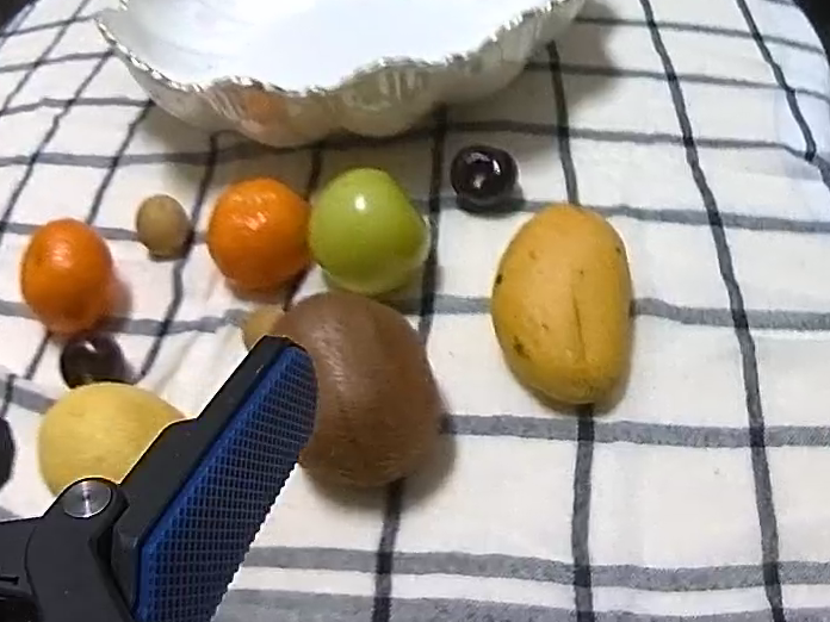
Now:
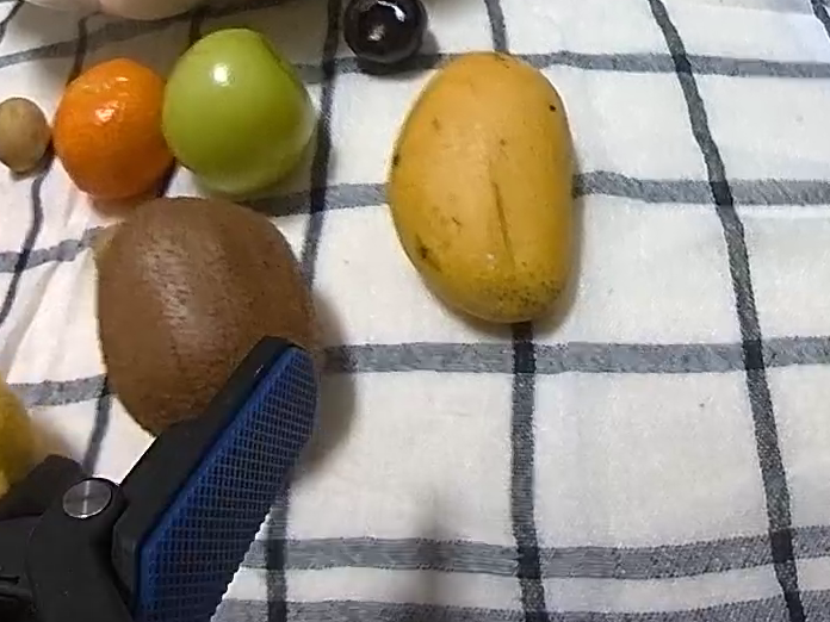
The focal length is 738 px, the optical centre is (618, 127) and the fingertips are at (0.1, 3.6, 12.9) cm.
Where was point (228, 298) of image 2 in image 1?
[382, 365]
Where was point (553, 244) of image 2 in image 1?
[614, 349]
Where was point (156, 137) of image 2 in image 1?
[300, 245]
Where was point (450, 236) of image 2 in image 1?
[540, 337]
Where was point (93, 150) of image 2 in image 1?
[246, 249]
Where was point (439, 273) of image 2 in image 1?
[529, 363]
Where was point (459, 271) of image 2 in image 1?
[546, 362]
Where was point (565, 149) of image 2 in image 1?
[626, 280]
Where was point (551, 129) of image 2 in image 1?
[616, 264]
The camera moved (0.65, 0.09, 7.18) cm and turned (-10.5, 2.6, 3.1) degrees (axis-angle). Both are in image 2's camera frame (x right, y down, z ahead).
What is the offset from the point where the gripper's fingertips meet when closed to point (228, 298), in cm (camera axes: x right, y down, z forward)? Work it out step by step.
Same point in image 1: (382, 365)
Lens distortion: too large to triangulate
Depth by eye ≈ 14.0 cm
Right of the camera ≈ -8.4 cm
Down from the camera ≈ 3.7 cm
From the fingertips = (right, down, depth) - fingertips = (-8.4, 3.7, 14.0) - (0.1, 3.6, 12.9) = (-8.5, 0.1, 1.1) cm
Between the fingers? no
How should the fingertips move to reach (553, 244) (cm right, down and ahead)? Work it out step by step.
Same point in image 1: (614, 349)
Lens distortion: small
With the camera's turn undone = (614, 349) rotated by (10.5, -2.6, -3.1) degrees = (589, 209)
Disparity in x = 589 - 553 = 36 px
Pixels from centre = 589 - 618 = -29 px
Depth = (focal length · move right - pixels from centre · move ahead) / disparity = (738 · 0.65 - (-29) · 7.18) / 36 = (479.7 - (-208.22)) / 36 = 687.92 / 36 = 19.1 cm
Right of the camera = (x - centre x) · depth / focal length = (553 - 618) · 19.1 / 738 = -1.7 cm
Down from the camera = (y - centre y) · depth / focal length = (244 - 127) · 19.1 / 738 = 3.0 cm
From the fingertips = (right, down, depth) - fingertips = (-1.7, 3.0, 19.1) - (0.1, 3.6, 12.9) = (-1.8, -0.6, 6.2) cm
Between the fingers? no
